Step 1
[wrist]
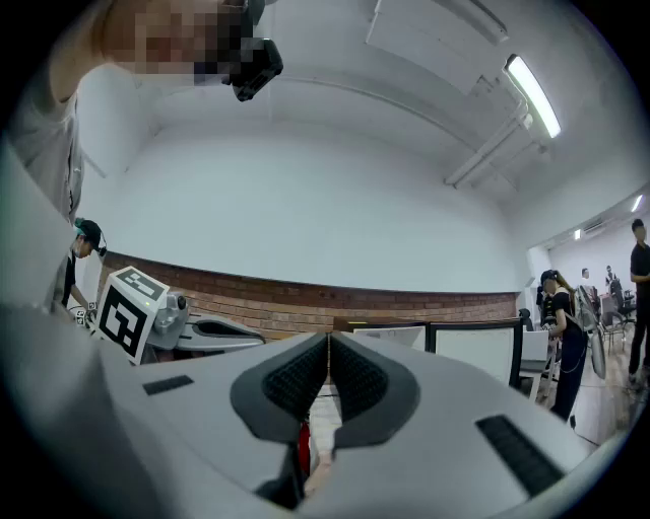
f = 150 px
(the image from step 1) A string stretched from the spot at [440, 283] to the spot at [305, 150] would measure 161.6 cm.
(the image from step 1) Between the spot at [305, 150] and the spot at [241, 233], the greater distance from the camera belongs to the spot at [305, 150].
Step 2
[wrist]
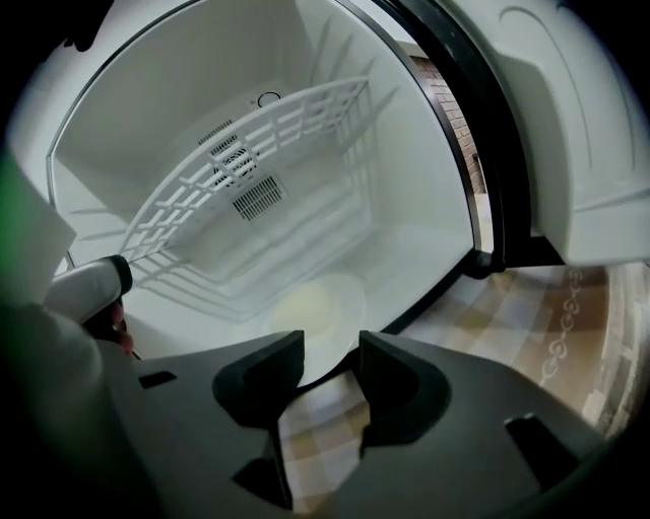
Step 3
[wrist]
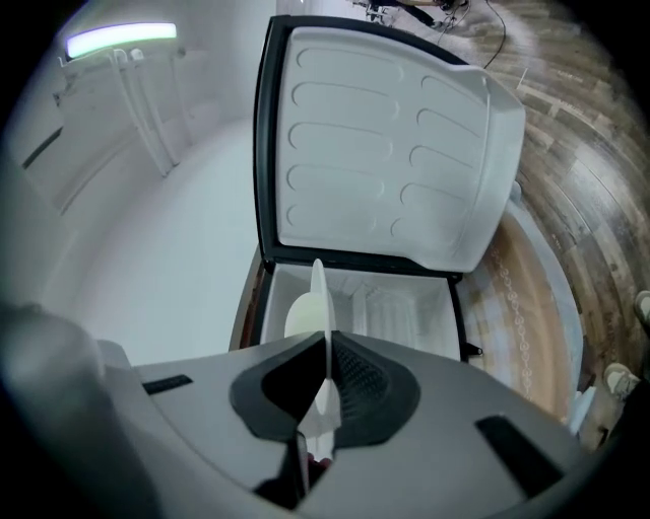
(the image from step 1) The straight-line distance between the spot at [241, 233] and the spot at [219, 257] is 20.3 cm.
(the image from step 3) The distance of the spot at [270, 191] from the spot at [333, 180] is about 9.2 cm.
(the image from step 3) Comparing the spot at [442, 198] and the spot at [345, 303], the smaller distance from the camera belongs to the spot at [442, 198].
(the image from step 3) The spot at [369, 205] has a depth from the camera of 22.0 cm.
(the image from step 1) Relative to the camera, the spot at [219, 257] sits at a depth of 83.4 cm.
